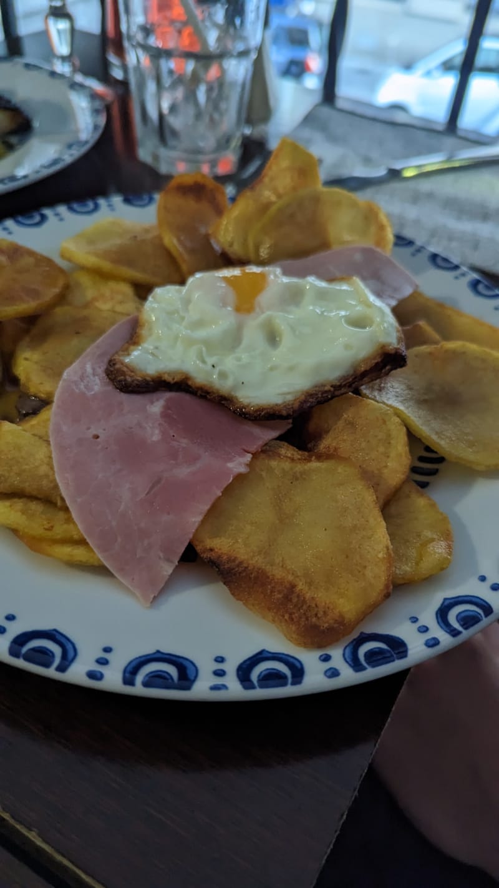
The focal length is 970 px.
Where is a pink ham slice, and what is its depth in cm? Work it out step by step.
Location: (143, 464)
Edge pixels: (106, 334), (173, 568)
Span in pixels = sqrt((173 - 106)**2 + (568 - 334)**2) = 243 px
True span ~ 8.4 cm
Distance = focal length * true span / span in pixels = 970 * 8.4 / 243 = 33.5 cm
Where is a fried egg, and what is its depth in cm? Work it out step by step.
Location: (260, 340)
Edge pixels: (111, 361), (400, 338)
Span in pixels = sqrt((400 - 111)**2 + (361 - 338)**2) = 290 px
True span ~ 11.5 cm
Distance = focal length * true span / span in pixels = 970 * 11.5 / 290 = 38.5 cm
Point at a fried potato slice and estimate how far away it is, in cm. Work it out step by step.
Location: (300, 544)
Edge pixels: (244, 475), (361, 619)
Span in pixels = sqrt((361 - 244)**2 + (619 - 475)**2) = 186 px
True span ~ 6.0 cm
Distance = focal length * true span / span in pixels = 970 * 6.0 / 186 = 31.3 cm
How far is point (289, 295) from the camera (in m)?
0.400
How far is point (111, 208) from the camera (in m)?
0.505
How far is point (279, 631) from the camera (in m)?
0.304
